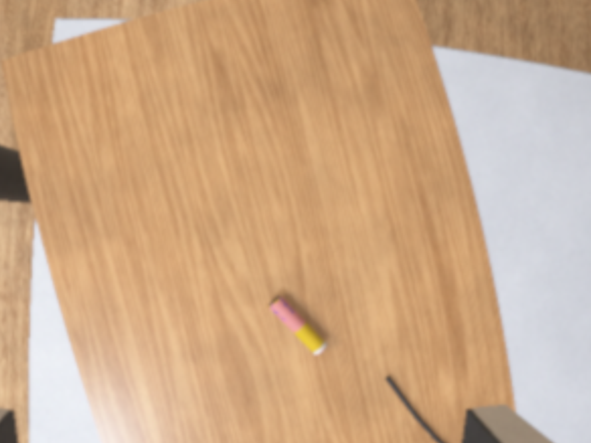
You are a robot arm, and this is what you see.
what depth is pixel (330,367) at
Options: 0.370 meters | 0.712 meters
0.370 meters
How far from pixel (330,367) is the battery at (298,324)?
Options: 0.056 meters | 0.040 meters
0.040 meters
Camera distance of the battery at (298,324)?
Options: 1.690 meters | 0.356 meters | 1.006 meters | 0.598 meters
0.356 meters
